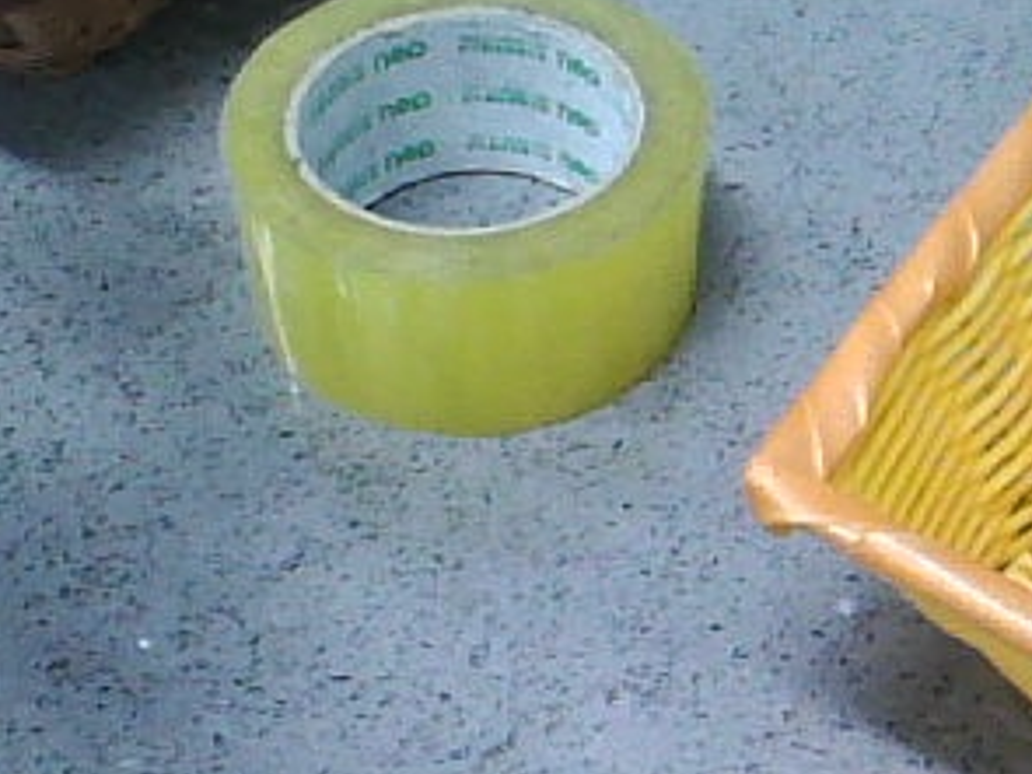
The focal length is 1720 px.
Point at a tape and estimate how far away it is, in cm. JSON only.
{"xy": [512, 323], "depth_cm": 36.9}
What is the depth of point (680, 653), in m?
0.357
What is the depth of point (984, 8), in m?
0.494
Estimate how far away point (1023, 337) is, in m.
0.350
